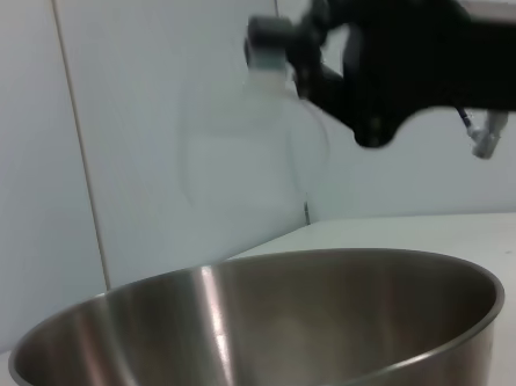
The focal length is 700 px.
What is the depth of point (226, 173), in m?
0.919
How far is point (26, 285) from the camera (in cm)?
69.7
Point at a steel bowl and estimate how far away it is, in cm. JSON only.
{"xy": [304, 370], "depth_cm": 38.7}
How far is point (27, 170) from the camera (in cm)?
70.3
